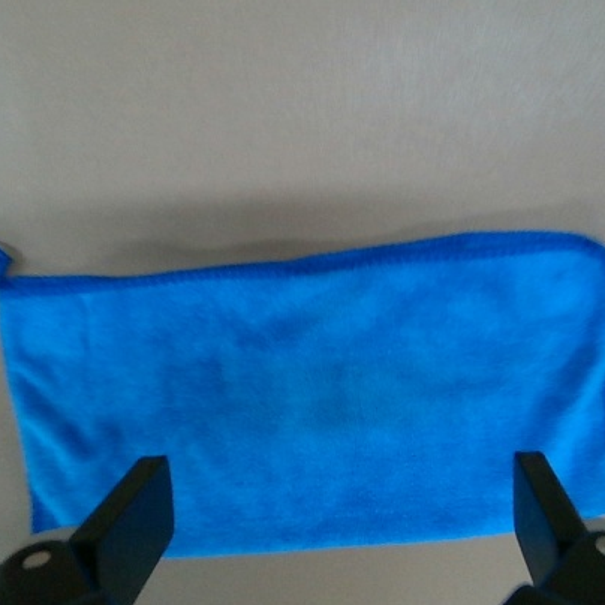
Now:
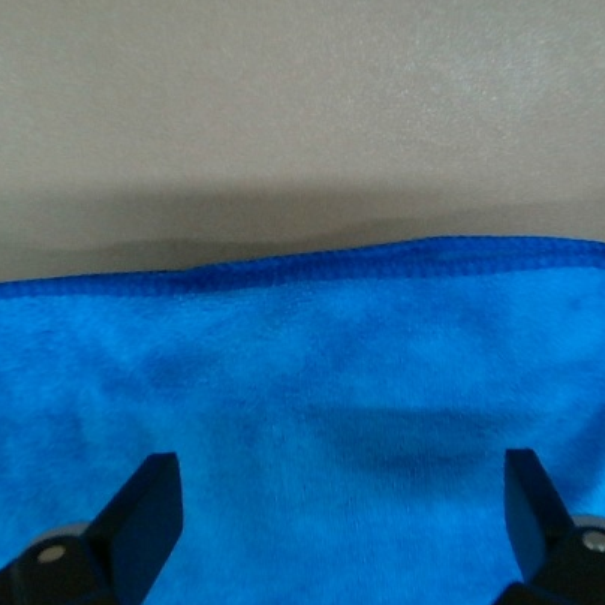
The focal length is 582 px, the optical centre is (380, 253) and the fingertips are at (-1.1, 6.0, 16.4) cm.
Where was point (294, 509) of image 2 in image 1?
[369, 424]
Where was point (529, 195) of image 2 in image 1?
[526, 201]
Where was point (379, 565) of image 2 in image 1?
[428, 462]
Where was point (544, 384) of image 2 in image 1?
[539, 331]
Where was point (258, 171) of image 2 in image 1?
[340, 190]
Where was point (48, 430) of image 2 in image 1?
[199, 373]
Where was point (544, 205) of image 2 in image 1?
[536, 208]
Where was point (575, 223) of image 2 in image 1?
[558, 220]
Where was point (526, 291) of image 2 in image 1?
[525, 268]
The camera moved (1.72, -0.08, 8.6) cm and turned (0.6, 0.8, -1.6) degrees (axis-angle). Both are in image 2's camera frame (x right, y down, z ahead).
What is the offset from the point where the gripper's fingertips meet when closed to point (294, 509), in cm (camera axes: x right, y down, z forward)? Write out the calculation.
Same point in image 1: (369, 424)
Lens distortion: small
With the camera's turn undone = (369, 424) rotated by (-0.6, -0.8, 1.6) degrees = (356, 430)
Shift in y = 430 - 509 = -79 px
Pixels from centre = 430 - 253 = 177 px
Depth = (focal length * move down - pixels from centre * move ahead) / shift = (582 * (-0.08) - 177 * 8.6) / (-79) = (-46.56 - 1522.2) / (-79) = -1568.76 / (-79) = 19.9 cm
Right of the camera = (x - centre x) * depth / focal length = (294 - 380) * 19.9 / 582 = -2.9 cm
Down from the camera = (y - centre y) * depth / focal length = (509 - 253) * 19.9 / 582 = 8.8 cm
Offset = (right, down, depth) - fingertips = (-2.9, 8.8, 19.9) - (-1.1, 6.0, 16.4) = (-1.8, 2.8, 3.5) cm
Between the fingers? no
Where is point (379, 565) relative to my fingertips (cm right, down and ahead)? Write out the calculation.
Same point in image 1: (428, 462)
Lens distortion: small
With the camera's turn undone = (428, 462) rotated by (-0.6, -0.8, 1.6) degrees = (414, 470)
Shift in y = 470 - 565 = -95 px
Pixels from centre = 470 - 253 = 217 px
Depth = (focal length * move down - pixels from centre * move ahead) / shift = (582 * (-0.08) - 217 * 8.6) / (-95) = (-46.56 - 1866.2) / (-95) = -1912.76 / (-95) = 20.1 cm
Right of the camera = (x - centre x) * depth / focal length = (379 - 380) * 20.1 / 582 = 0.0 cm
Down from the camera = (y - centre y) * depth / focal length = (565 - 253) * 20.1 / 582 = 10.8 cm
Offset = (right, down, depth) - fingertips = (0.0, 10.8, 20.1) - (-1.1, 6.0, 16.4) = (1.1, 4.8, 3.7) cm
Between the fingers? no
